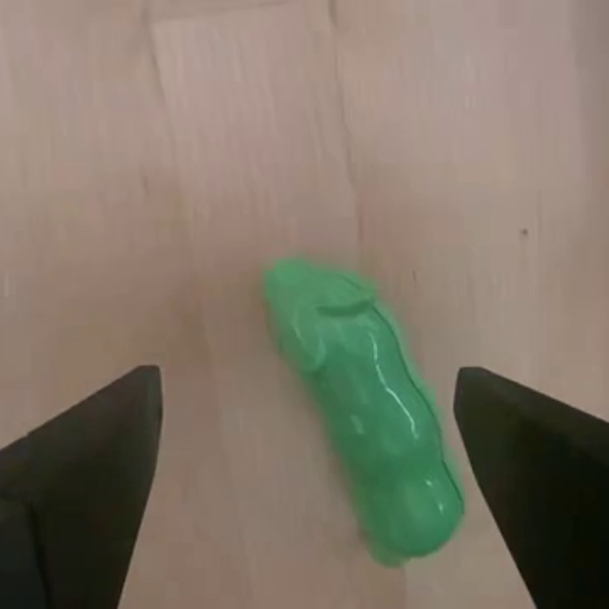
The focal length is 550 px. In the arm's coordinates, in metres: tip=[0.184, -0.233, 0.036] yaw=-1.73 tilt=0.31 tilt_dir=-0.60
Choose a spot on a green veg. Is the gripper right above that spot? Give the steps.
Green veg: at (364, 406)
Spot straight below the gripper: (264, 358)
Gap right in the image ≈ 0.019 m
Gap up in the image ≈ -0.007 m
Image right, in the arm's axes = (cos(yaw), sin(yaw)) = (cos(-1.73), sin(-1.73)) = (-0.159, -0.987)
Image up, in the arm's axes = (-sin(yaw), cos(yaw)) = (0.987, -0.159)
Move = gap right × image right + gap up × image up = 0.019 × (-0.159, -0.987) + (-0.007) × (0.987, -0.159) = (-0.010, -0.018) m
New position = tip + move = (0.184, -0.233) + (-0.010, -0.018) = (0.174, -0.251) m
Distance to move = √((-0.010)² + (-0.018)²) = 0.021 m
Lined up (within 0.02 m)? 0.021 ≥ 0.02, so no
